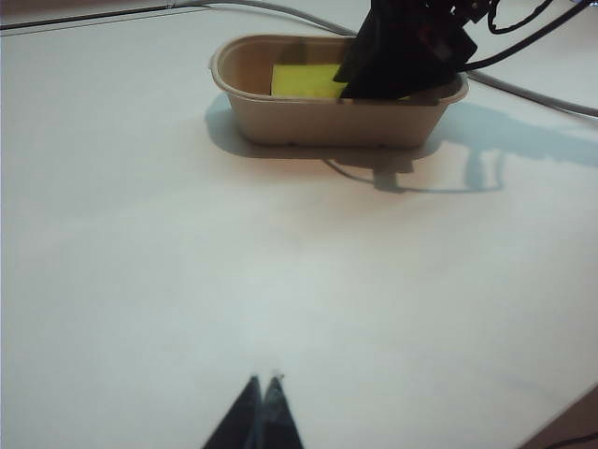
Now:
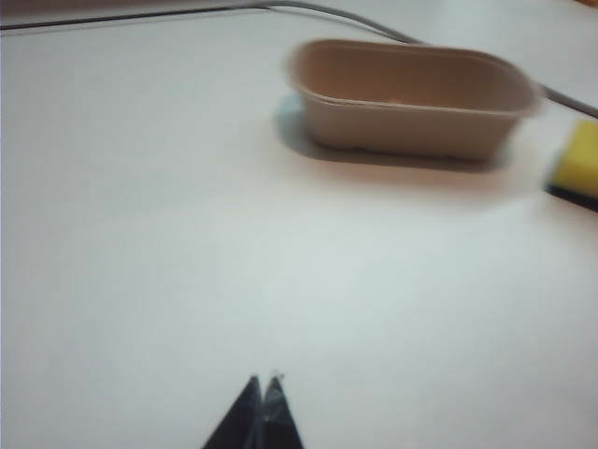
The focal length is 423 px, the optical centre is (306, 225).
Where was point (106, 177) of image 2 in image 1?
[24, 192]
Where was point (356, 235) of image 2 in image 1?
[290, 232]
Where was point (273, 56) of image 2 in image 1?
[204, 54]
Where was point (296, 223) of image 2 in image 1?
[229, 224]
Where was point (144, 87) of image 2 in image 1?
[66, 94]
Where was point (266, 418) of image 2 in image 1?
on the gripper
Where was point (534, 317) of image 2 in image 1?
[464, 298]
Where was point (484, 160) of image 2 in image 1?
[416, 146]
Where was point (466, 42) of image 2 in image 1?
hidden
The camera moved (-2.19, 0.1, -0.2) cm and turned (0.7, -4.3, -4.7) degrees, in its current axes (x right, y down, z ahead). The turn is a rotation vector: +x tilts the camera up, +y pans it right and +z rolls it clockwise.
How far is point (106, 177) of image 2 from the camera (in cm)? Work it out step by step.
In image 1: (24, 192)
Lens distortion: small
With the camera's turn undone = (24, 192) rotated by (-0.7, 4.3, 4.7) degrees = (71, 178)
Parallax in x = 71 - 106 = -35 px
Pixels from centre = 71 - 306 = -235 px
Depth = (focal length * move right - pixels from centre * move ahead) / parallax = (423 * (-2.19) - (-235) * (-0.2)) / (-35) = (-926.37 - 47) / (-35) = -973.37 / (-35) = 27.8 cm
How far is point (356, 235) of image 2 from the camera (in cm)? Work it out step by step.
In image 1: (290, 232)
Lens distortion: small
With the camera's turn undone = (290, 232) rotated by (-0.7, 4.3, 4.7) degrees = (321, 237)
Parallax in x = 321 - 356 = -35 px
Pixels from centre = 321 - 306 = 15 px
Depth = (focal length * move right - pixels from centre * move ahead) / parallax = (423 * (-2.19) - 15 * (-0.2)) / (-35) = (-926.37 - (-3)) / (-35) = -923.37 / (-35) = 26.4 cm
